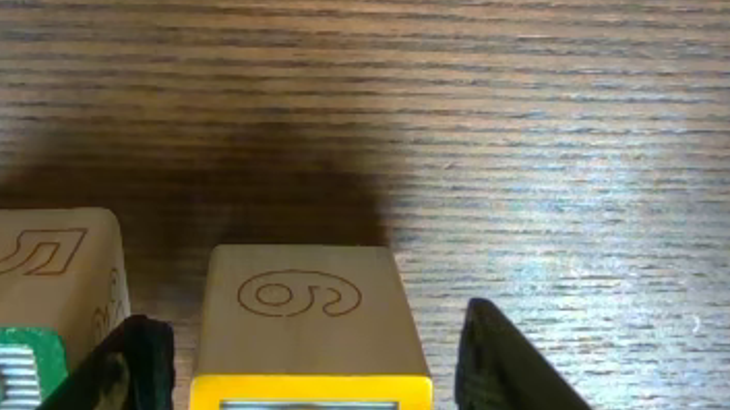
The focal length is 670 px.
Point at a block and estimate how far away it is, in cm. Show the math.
Location: (311, 400)
Endpoints: (197, 364), (424, 364)
Size in the image = 424 - 197 = 227 px
Physical size ≈ 2.8 cm
Distance from the camera = focal length × physical size / size in the image = 670 × 2.8 / 227 = 8.3 cm
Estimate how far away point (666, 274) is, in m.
0.113
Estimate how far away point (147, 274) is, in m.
0.111
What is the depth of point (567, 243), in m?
0.110
